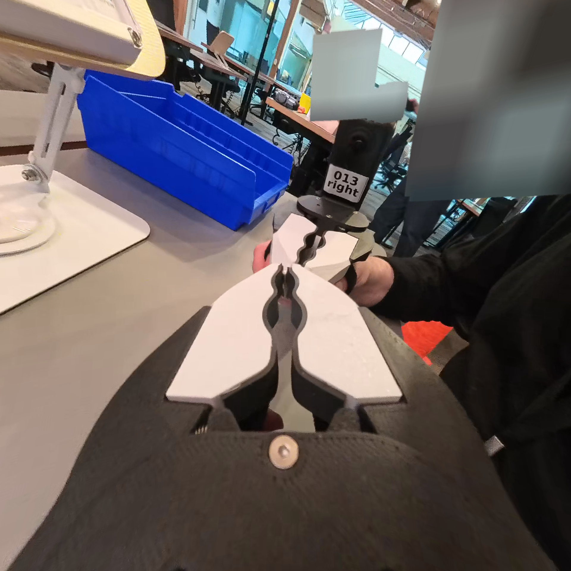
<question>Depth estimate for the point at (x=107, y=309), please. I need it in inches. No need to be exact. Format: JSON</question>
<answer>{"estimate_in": 8}</answer>
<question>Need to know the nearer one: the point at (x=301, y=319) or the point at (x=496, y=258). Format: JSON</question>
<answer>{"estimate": "point at (x=301, y=319)"}</answer>
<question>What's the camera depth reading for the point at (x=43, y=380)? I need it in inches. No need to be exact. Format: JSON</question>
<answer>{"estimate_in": 6}</answer>
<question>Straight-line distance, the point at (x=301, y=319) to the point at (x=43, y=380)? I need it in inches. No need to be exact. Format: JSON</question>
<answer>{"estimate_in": 7}</answer>
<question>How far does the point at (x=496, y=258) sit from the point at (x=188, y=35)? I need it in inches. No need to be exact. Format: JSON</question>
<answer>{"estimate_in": 255}</answer>
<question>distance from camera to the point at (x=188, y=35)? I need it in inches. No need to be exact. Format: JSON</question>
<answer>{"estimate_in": 174}</answer>
